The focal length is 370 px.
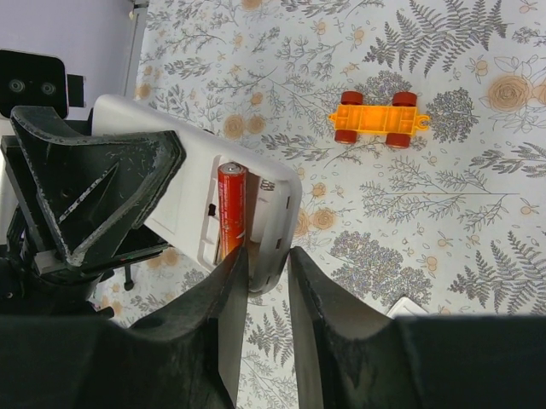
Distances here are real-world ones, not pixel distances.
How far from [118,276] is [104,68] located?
41.5cm

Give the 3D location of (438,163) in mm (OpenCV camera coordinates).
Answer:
(191, -48, 428)

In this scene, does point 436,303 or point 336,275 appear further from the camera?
point 336,275

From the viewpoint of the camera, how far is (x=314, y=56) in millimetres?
512

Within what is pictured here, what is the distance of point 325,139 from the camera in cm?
49.7

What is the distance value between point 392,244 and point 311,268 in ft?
1.184

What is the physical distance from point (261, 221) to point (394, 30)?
0.426 meters

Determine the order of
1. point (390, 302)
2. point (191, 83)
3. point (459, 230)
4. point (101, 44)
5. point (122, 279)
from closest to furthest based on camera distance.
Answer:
point (459, 230), point (390, 302), point (191, 83), point (122, 279), point (101, 44)

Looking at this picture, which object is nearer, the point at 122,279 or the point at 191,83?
the point at 191,83

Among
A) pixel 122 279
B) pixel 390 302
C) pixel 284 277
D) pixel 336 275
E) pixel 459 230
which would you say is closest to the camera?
pixel 459 230

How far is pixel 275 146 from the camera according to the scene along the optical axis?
53.5 cm

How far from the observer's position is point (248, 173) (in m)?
0.134

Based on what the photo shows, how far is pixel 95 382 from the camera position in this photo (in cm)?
3.1

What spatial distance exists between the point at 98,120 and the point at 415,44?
0.398 metres

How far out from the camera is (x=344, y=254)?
1.562ft

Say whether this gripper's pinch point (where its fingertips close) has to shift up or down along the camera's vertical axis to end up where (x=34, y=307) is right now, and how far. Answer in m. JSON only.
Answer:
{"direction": "down", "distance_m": 0.049}

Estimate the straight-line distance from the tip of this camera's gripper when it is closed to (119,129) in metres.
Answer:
0.098

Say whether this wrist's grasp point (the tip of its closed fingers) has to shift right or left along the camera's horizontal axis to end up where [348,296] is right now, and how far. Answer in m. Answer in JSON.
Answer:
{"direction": "right", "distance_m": 0.021}

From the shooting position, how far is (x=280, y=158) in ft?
1.737

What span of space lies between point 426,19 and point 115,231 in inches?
17.49

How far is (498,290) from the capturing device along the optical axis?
0.392 meters

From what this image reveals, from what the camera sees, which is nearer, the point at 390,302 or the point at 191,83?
the point at 390,302

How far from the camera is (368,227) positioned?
1.518 ft

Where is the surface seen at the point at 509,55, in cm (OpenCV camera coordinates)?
(25.6, -16.1, 40.0)

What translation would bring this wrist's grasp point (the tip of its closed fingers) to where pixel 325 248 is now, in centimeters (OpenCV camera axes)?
(7.1, 3.8, 34.0)

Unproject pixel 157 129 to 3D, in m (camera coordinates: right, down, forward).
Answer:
(-0.051, -0.033, 0.161)

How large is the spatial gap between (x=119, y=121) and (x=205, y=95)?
1.475 feet
